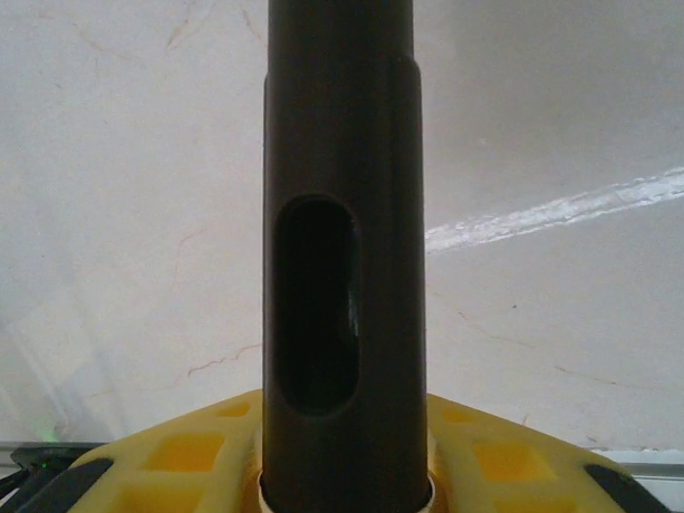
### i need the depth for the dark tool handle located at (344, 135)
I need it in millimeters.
57 millimeters

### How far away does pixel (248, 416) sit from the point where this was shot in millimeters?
79 millimeters

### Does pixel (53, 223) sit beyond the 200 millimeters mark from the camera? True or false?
true

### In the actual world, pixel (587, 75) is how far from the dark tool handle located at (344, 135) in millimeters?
99 millimeters

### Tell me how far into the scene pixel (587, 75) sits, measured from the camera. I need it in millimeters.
120 millimeters

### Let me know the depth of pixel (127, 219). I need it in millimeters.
220 millimeters

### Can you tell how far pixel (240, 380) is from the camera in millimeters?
255 millimeters

